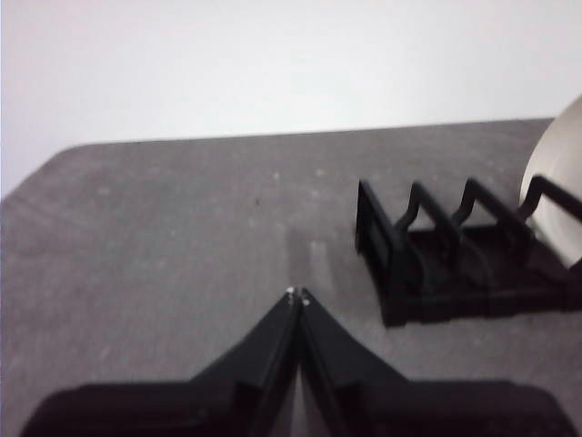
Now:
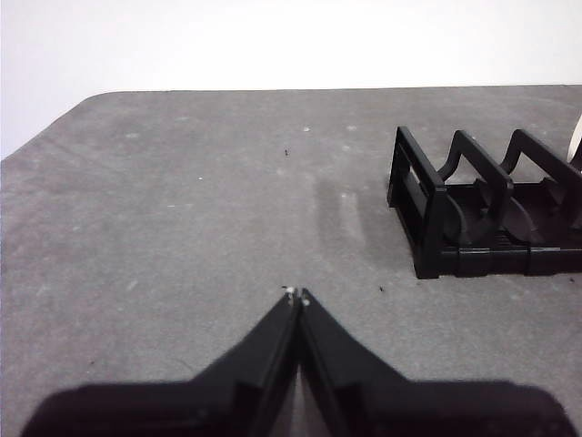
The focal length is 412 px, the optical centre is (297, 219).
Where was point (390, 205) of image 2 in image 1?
[358, 252]
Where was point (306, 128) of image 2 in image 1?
[276, 175]
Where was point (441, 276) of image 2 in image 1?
[408, 323]
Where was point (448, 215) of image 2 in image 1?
[411, 262]
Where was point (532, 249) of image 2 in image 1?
[490, 294]
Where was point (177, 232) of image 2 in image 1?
[150, 292]
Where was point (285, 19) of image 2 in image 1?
[252, 70]
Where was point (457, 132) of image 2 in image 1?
[415, 183]
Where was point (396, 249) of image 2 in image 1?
[365, 298]
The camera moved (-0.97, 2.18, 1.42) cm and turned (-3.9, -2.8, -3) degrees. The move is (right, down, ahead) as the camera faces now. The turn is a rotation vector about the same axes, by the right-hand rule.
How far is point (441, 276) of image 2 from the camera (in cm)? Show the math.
In image 1: (408, 323)
Lens distortion: small
Without the rotation = (408, 323) rotated by (3.9, 2.8, 3) degrees = (423, 301)
Parallax in y = 301 − 276 = 25 px
Pixels from centre = 301 − 219 = 82 px
Depth = (focal length × move down − pixels from centre × move ahead) / parallax = (412 × 2.18 − 82 × 1.42) / 25 = (898.16 − 116.44) / 25 = 781.72 / 25 = 31.3 cm
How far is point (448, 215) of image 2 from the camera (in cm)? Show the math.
In image 1: (411, 262)
Lens distortion: small
Without the rotation = (411, 262) rotated by (3.9, 2.8, 3) degrees = (431, 241)
Parallax in y = 241 − 215 = 26 px
Pixels from centre = 241 − 219 = 22 px
Depth = (focal length × move down − pixels from centre × move ahead) / parallax = (412 × 2.18 − 22 × 1.42) / 26 = (898.16 − 31.24) / 26 = 866.92 / 26 = 33.3 cm
